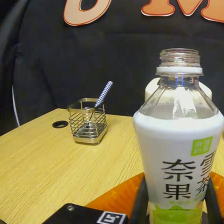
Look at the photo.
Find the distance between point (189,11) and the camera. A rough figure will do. ~0.39 m
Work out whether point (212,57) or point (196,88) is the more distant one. point (212,57)
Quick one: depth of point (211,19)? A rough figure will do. ~0.37 m
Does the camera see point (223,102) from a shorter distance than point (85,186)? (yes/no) no
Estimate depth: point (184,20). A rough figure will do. ~0.41 m
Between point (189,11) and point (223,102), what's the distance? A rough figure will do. ~0.38 m
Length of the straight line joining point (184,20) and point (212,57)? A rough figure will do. ~0.17 m
